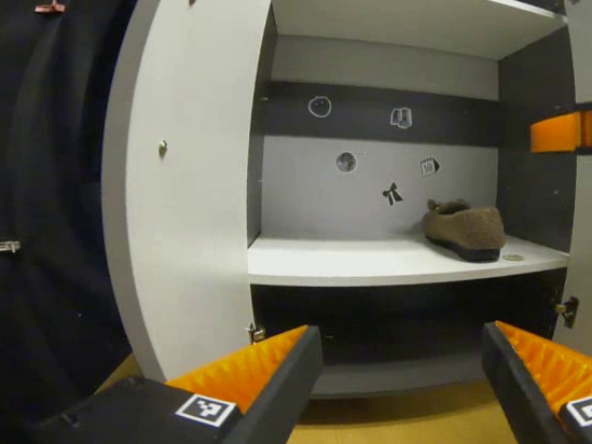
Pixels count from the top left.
**Estimate the distance from the camera to the point at x=563, y=310.**
The camera is 38.2 centimeters from the point at x=563, y=310.

**Figure out whether the point at x=495, y=232 or the point at x=539, y=229 is nearer the camera.**
The nearer one is the point at x=495, y=232.

**camera to the point at x=244, y=358 longer than camera to the point at x=147, y=116? Reply YES or NO.**
NO.

**What distance is the point at x=377, y=40 from the camera at?**
Estimated at 58.0 centimeters.

**How far away from the viewer does the point at x=289, y=197 sit?**
Estimated at 67.3 centimeters.

